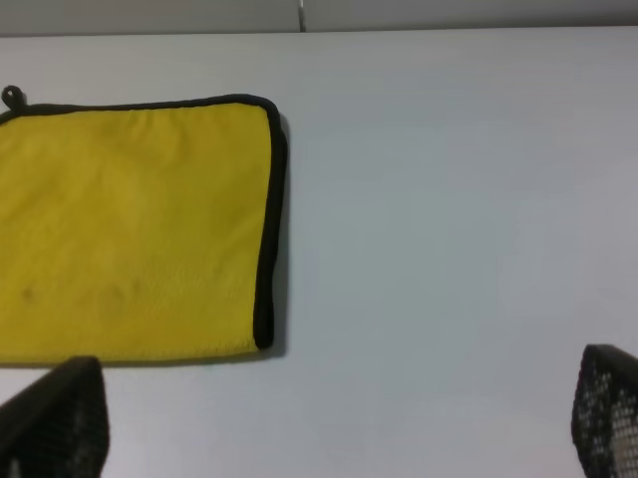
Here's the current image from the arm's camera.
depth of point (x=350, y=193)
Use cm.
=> About 45.7 centimeters.
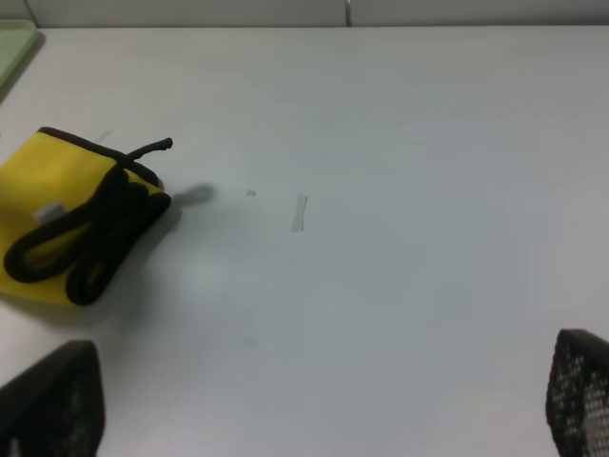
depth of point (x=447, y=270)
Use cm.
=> About 39.5 centimeters.
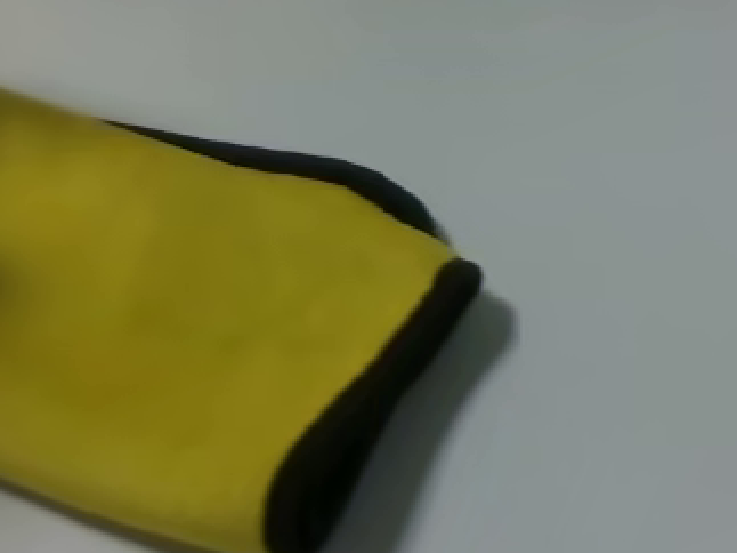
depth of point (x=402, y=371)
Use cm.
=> About 38.7 centimeters.
